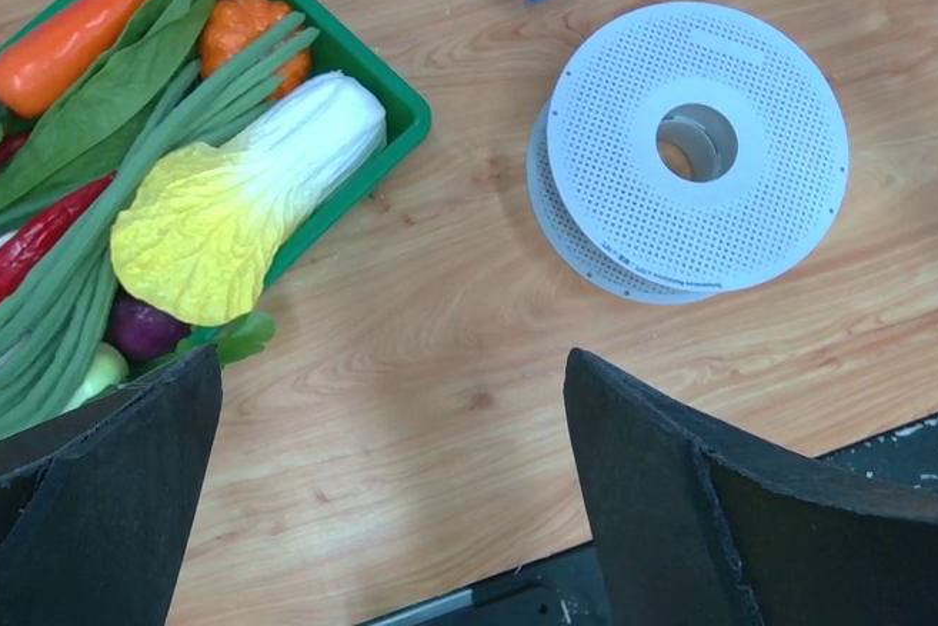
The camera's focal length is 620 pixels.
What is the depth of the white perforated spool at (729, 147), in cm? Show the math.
Real span ≈ 19.8 cm
Endpoints: (548, 147), (847, 147)
Span in pixels = 847 - 548 = 299 px
Depth = focal length · real span / span in pixels = 620 · 19.8 / 299 = 41.1 cm
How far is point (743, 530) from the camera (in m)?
0.073
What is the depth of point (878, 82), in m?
0.481
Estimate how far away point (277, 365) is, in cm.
44.6
